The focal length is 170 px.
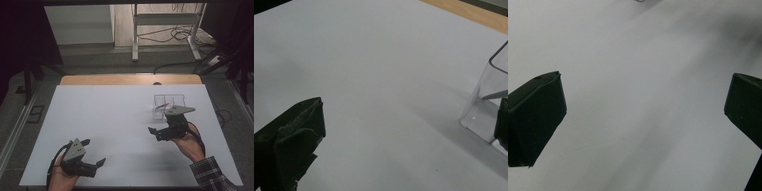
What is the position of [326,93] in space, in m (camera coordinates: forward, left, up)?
(0.266, 0.081, 0.003)

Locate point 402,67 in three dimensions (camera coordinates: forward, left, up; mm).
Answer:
(282, -35, 45)

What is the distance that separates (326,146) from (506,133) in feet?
0.628

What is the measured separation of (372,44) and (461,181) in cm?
25.8

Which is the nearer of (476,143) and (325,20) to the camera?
(476,143)

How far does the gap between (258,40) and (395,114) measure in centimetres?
32.9

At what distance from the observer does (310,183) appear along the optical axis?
193mm

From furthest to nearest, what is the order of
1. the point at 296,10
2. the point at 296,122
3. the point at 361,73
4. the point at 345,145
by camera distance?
the point at 296,10 > the point at 361,73 > the point at 345,145 > the point at 296,122

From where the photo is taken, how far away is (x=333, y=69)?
0.296 meters

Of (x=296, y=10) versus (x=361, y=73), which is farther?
(x=296, y=10)

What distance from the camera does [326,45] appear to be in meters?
0.338

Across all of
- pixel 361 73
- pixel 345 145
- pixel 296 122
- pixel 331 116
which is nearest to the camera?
pixel 296 122

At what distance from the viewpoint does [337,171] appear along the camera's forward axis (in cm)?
19.7

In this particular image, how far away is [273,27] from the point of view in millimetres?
392

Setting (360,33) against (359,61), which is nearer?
(359,61)

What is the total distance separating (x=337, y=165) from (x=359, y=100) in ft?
0.296

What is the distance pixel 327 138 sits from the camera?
0.728 feet

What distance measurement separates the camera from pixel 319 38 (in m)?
0.354

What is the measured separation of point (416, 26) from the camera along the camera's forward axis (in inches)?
13.66

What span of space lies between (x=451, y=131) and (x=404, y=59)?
0.142 metres

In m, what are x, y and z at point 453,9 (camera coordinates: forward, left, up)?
(0.412, -0.176, 0.210)

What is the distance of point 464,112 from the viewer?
202 millimetres

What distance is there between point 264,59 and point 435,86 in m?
0.305
